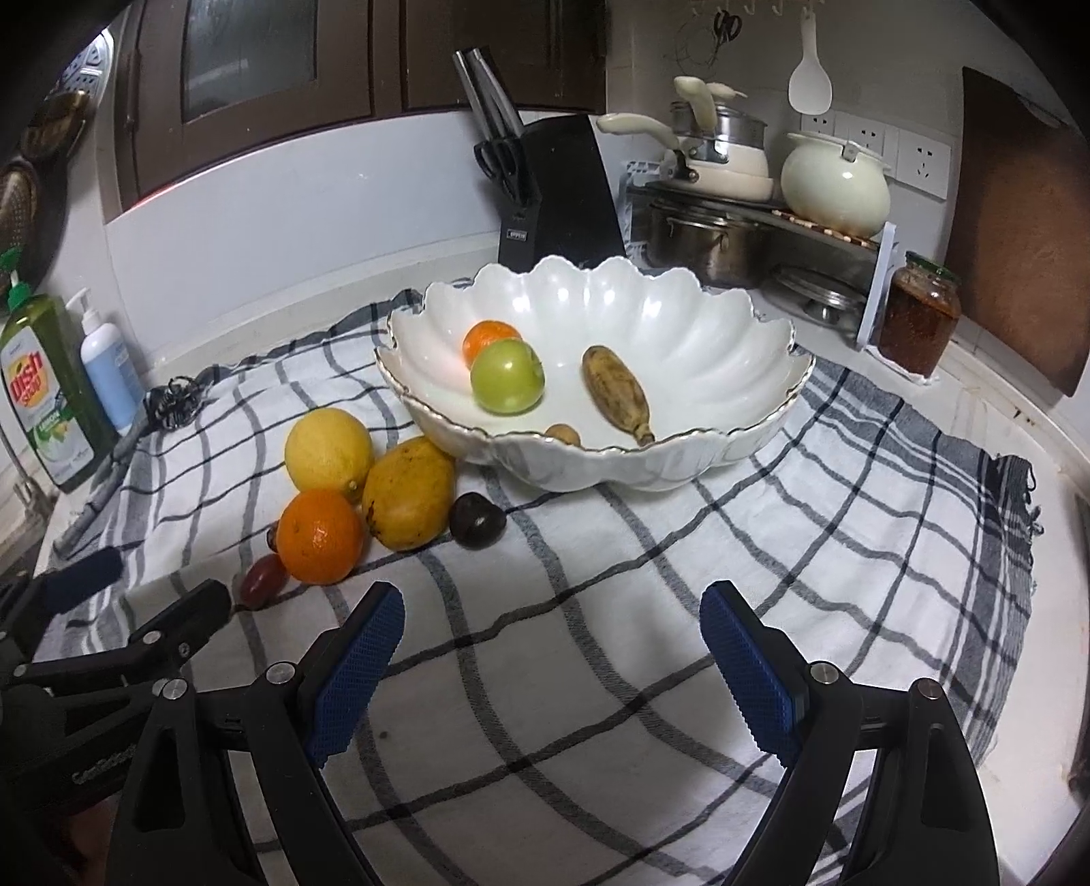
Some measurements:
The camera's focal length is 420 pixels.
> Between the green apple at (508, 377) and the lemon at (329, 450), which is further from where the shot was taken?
the green apple
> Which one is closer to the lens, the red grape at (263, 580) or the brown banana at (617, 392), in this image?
the red grape
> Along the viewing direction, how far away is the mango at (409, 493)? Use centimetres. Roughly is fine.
19 centimetres
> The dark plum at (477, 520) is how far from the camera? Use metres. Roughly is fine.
0.20 metres
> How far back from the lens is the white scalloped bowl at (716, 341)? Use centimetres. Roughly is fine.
32 centimetres
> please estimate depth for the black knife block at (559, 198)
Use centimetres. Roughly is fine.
43 centimetres
